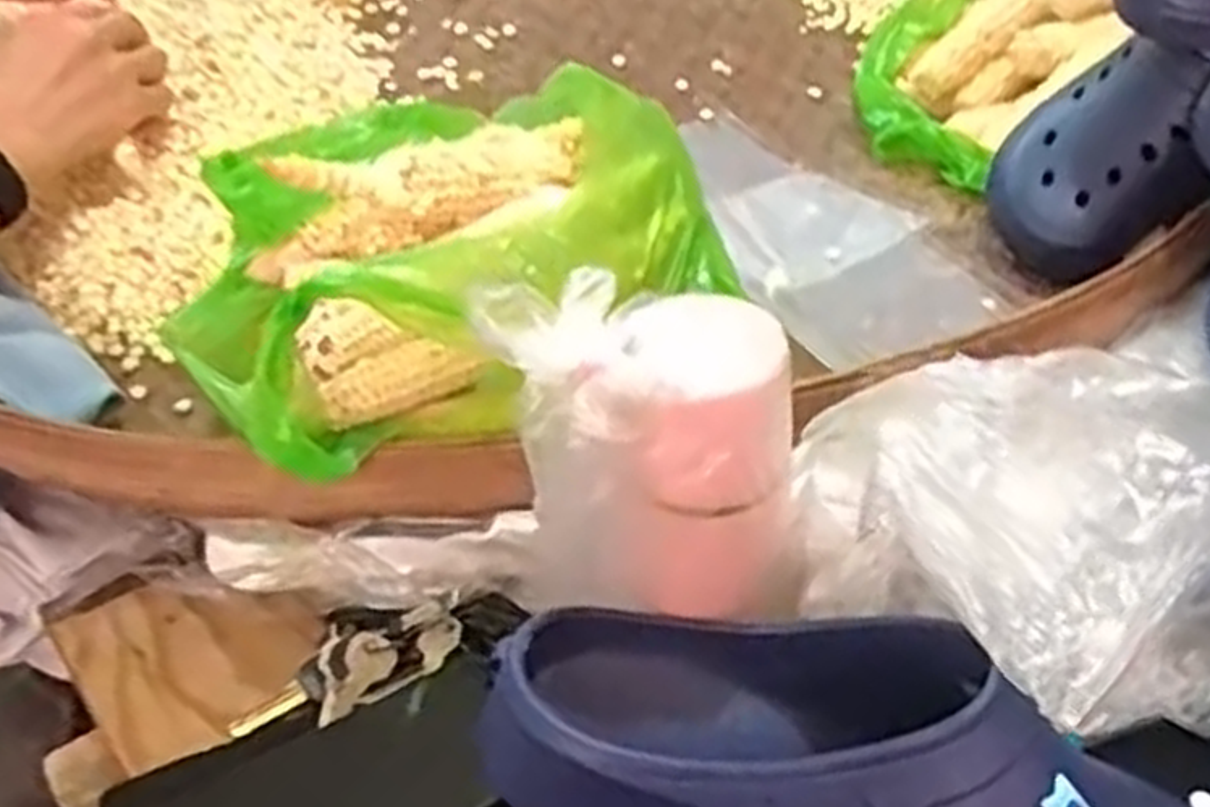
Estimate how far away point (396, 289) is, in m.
0.566
